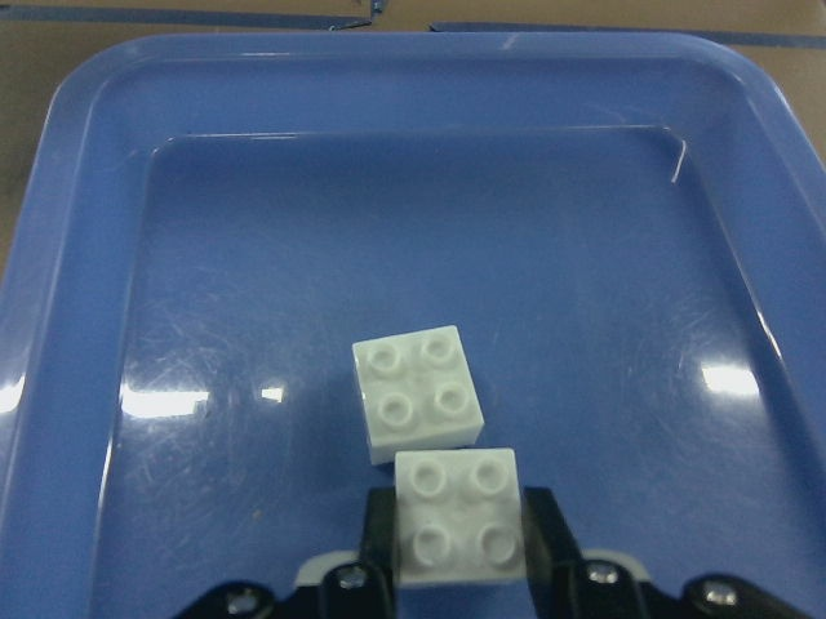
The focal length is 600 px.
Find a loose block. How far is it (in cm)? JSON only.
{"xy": [417, 391], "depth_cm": 17.2}
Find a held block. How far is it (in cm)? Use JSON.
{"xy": [458, 515], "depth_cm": 15.2}
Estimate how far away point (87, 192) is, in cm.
19.4
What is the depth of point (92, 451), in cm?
17.4
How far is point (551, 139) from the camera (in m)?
0.25
